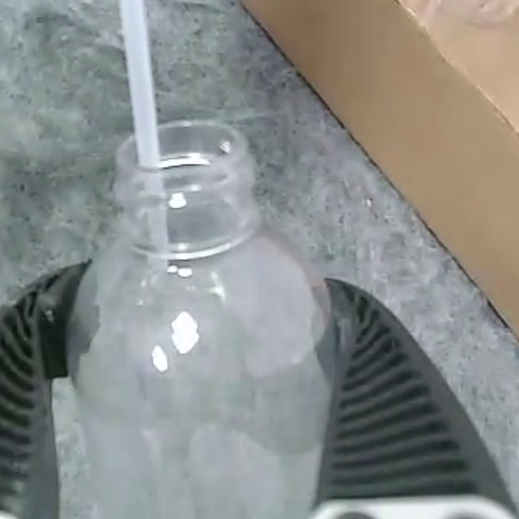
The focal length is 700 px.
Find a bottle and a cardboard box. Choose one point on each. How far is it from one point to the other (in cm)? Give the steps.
Bottle: pixel (202, 333), depth ≈ 11.3 cm
Cardboard box: pixel (494, 127), depth ≈ 18.5 cm
Difference in the image plane ≈ 8.4 cm
Depth difference = 18.5 - 11.3 = 7.2 cm
Straight-line distance = sqrt(difference in the image plane^2 + depth difference^2) = sqrt(8.4^2 + 7.2^2) = 11.1 cm
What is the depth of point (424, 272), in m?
0.21
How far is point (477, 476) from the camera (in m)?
0.08
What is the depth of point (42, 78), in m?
0.21
